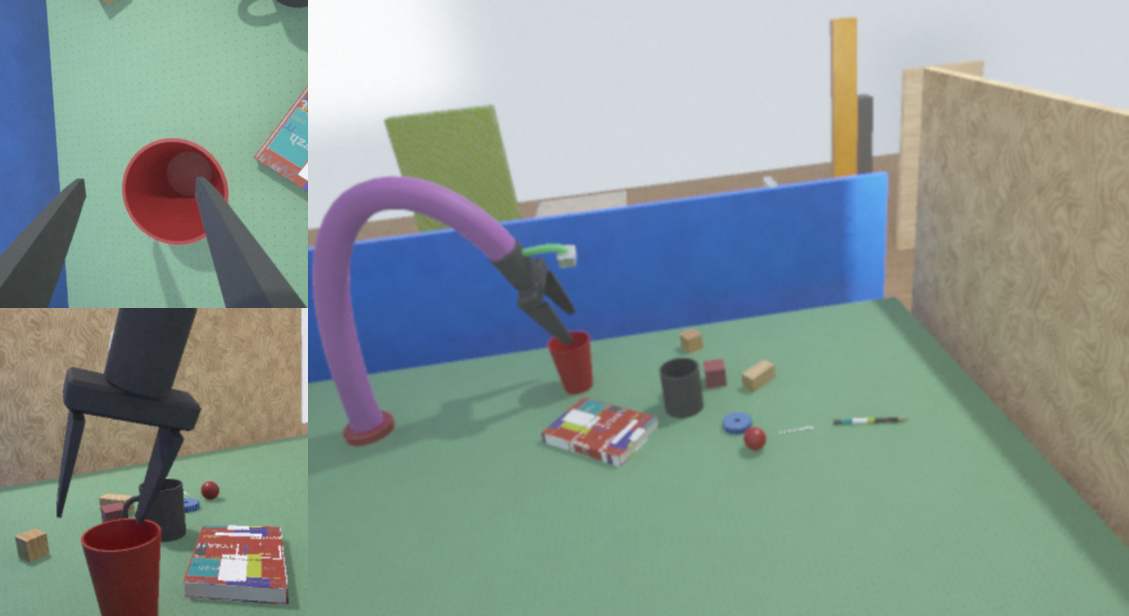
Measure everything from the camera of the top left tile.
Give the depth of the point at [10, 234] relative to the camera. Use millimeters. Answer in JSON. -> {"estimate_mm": 374}
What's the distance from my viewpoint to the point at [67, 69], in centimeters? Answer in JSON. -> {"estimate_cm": 32.9}
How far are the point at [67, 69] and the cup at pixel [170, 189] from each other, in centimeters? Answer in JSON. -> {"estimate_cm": 22.0}
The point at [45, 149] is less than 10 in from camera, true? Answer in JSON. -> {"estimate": false}
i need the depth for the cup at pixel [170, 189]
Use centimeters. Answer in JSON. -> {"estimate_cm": 28.6}
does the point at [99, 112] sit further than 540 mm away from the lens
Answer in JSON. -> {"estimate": false}
